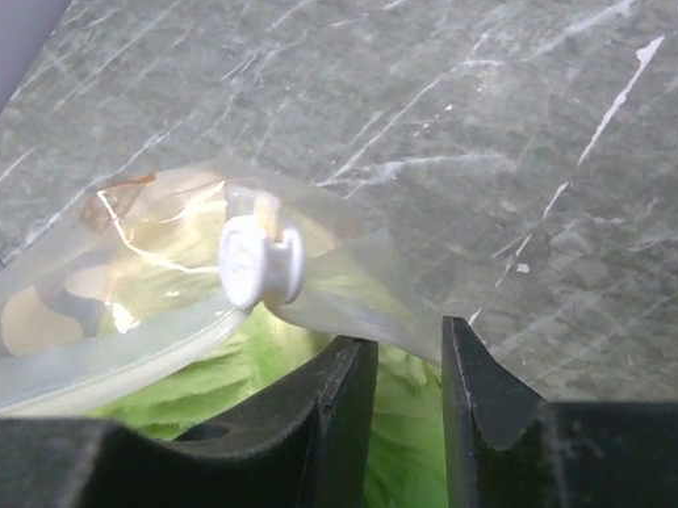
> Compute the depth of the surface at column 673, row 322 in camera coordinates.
About 312 millimeters.
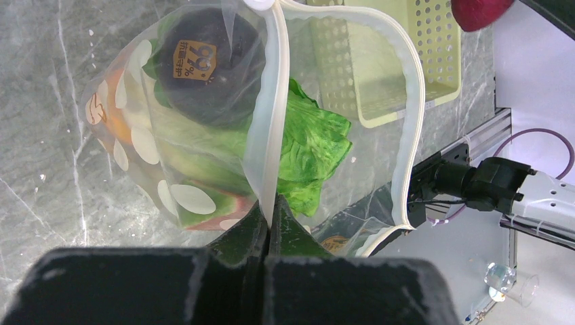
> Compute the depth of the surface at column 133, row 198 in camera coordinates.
About 318 millimeters.
